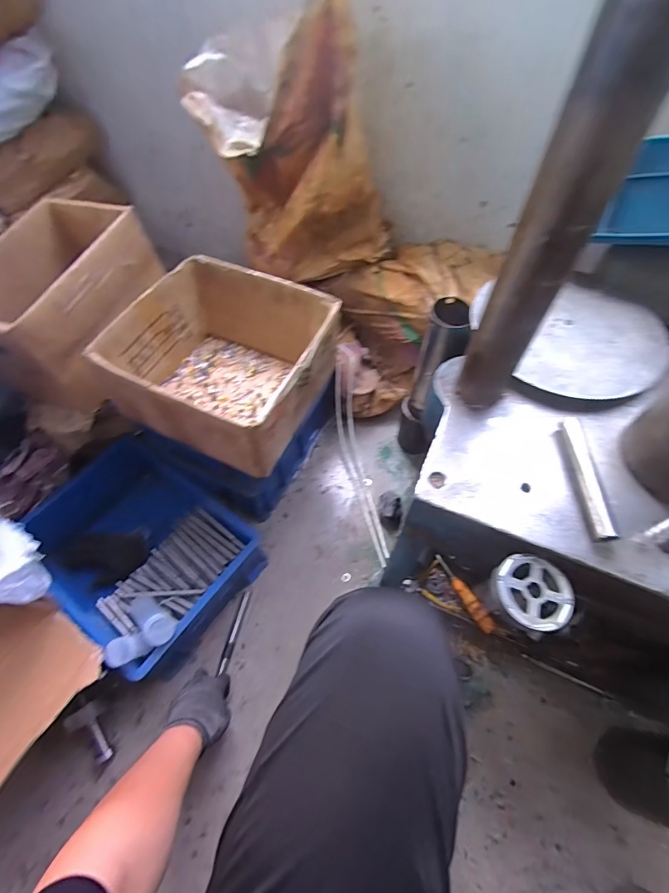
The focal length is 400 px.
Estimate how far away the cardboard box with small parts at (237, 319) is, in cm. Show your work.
Opposite edges: (120, 314), (315, 404)
Actual size across the view ≈ 36.3 cm
Size in the image = √((315 - 120)² + (404 - 314)²) = 215 px
Distance = focal length · actual size / size in the image = 400 · 36.3 / 215 = 67.5 cm
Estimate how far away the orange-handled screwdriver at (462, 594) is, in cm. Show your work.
Opposite edges: (436, 558), (494, 631)
Actual size across the view ≈ 18.5 cm
Size in the image = √((494 - 436)² + (631 - 558)²) = 93 px
Distance = focal length · actual size / size in the image = 400 · 18.5 / 93 = 79.6 cm
